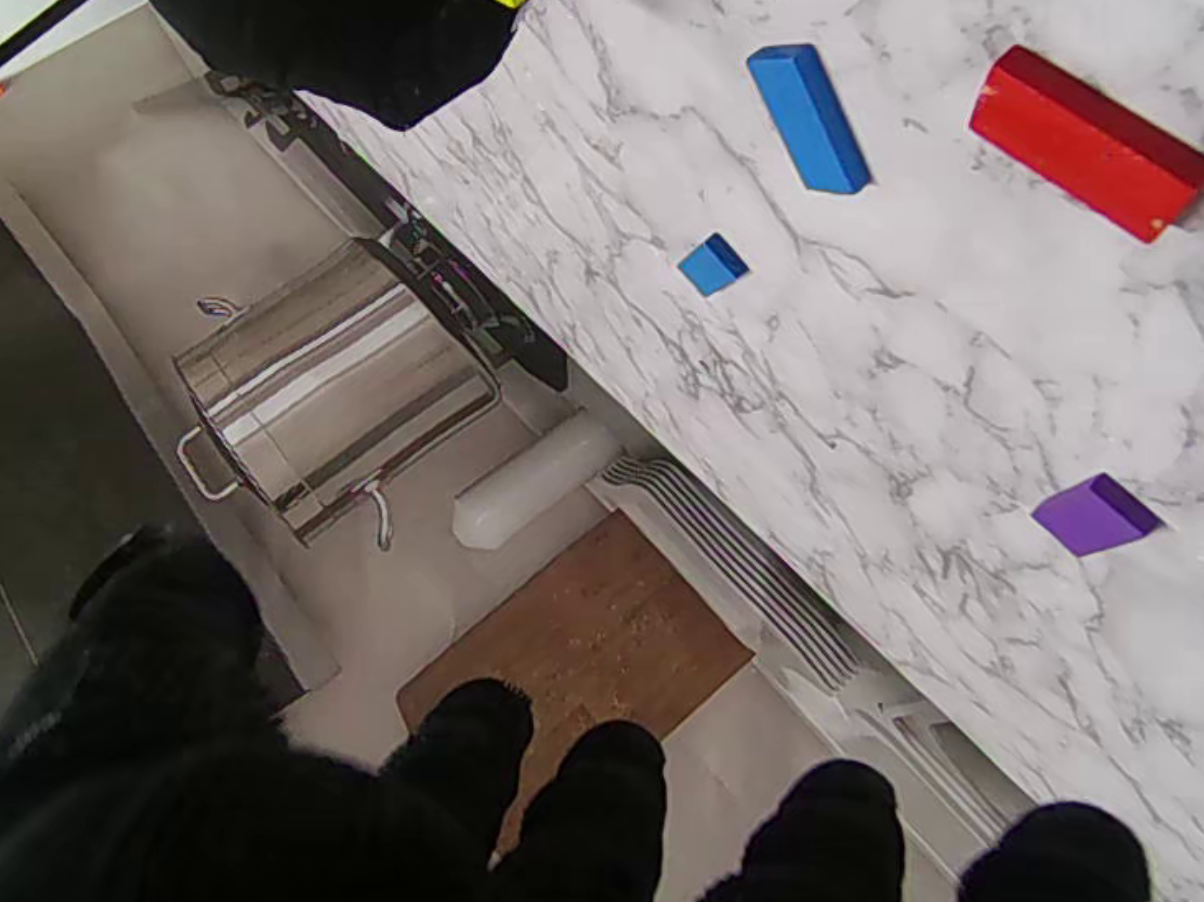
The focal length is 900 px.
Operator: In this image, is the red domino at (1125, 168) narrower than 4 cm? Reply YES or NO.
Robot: YES
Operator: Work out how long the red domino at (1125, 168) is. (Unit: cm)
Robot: 4.3 cm
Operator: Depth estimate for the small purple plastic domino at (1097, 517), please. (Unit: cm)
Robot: 26.3 cm
